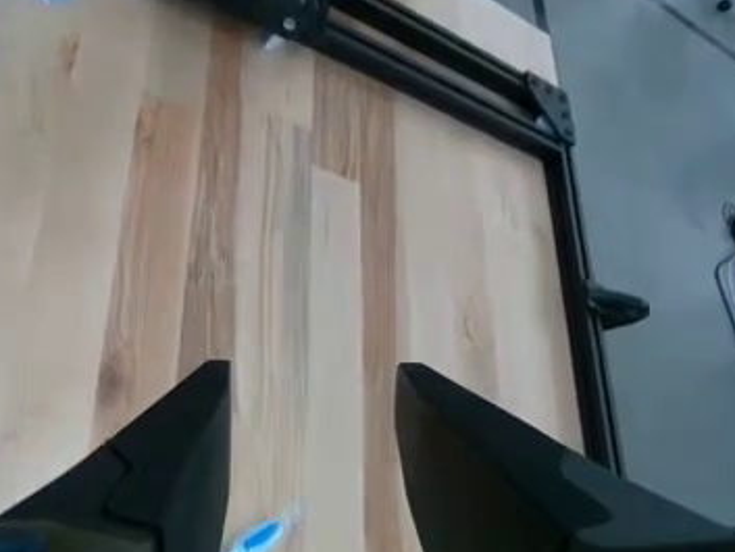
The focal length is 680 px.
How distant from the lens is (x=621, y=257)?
2.493 meters

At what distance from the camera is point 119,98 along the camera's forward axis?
39.2 centimetres

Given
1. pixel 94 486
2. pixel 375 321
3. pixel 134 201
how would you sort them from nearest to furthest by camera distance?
pixel 94 486
pixel 134 201
pixel 375 321

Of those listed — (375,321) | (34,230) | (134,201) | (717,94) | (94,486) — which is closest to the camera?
(94,486)

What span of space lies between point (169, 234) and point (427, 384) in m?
0.316

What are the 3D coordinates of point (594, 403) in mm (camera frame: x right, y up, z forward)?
(179, -102, 584)

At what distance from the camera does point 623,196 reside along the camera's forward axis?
2.659m

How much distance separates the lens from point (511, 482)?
0.234ft

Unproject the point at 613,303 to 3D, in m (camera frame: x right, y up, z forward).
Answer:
(0.203, -0.023, 0.617)

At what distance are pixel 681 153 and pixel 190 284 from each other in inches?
121.93

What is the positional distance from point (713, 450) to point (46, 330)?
2.512 m

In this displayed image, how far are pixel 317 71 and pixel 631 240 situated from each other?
7.465 ft

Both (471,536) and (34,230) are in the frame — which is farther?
(34,230)

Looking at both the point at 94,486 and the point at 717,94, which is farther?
the point at 717,94

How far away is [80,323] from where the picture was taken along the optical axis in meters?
0.332

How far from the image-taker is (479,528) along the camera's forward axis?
78mm

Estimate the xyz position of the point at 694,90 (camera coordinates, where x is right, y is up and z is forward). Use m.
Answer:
(1.482, 0.858, 3.418)

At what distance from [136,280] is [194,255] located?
0.042m

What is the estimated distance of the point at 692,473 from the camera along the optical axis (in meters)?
2.301

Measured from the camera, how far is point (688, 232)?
9.404 feet

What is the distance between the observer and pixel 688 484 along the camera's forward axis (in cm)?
226.9

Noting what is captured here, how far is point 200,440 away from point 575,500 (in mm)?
39

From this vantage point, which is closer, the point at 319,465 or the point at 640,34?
the point at 319,465
